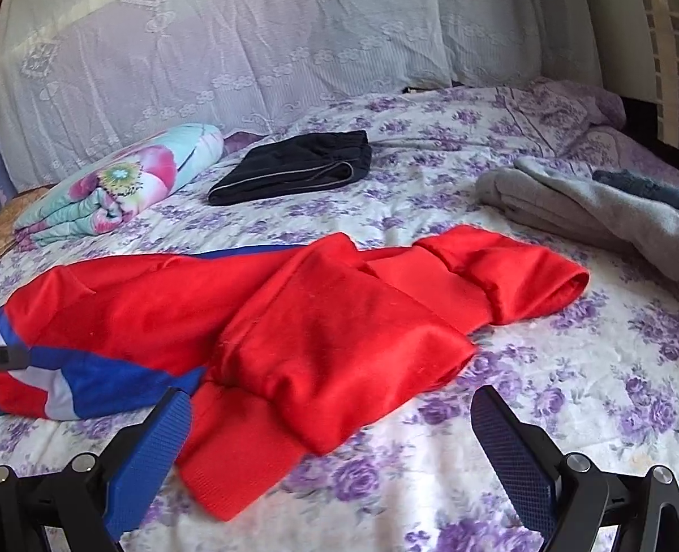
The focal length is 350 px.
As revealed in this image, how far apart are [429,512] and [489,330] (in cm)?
12.5

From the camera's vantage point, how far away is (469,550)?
9.7 centimetres

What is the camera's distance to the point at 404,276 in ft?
0.73

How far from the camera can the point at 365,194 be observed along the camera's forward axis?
471 millimetres

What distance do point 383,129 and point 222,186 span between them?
341 millimetres

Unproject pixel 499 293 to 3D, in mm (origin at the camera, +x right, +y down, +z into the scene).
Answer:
(98, 10, 198)

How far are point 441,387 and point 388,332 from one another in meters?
0.05

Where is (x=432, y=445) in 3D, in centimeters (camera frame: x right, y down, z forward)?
(4.3, 7.8, 14.5)

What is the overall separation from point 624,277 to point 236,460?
311mm

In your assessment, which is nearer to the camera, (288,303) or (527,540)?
(527,540)

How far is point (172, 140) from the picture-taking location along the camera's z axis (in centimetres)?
67.6

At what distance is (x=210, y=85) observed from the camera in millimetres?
768

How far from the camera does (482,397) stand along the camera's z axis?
0.327 ft

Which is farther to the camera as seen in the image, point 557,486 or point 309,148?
point 309,148

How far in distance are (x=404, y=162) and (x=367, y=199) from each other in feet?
0.60

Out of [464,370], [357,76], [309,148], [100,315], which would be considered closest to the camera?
[464,370]

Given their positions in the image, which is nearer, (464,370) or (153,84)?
(464,370)

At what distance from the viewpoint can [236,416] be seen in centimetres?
13.9

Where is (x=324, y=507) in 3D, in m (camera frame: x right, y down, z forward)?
(-0.006, 0.095, 0.121)

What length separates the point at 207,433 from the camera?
14.1cm

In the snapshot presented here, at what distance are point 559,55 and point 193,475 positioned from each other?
3.300 ft

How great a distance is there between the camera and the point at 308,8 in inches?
25.37

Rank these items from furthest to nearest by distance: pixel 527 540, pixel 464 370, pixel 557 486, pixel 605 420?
pixel 464 370, pixel 605 420, pixel 527 540, pixel 557 486
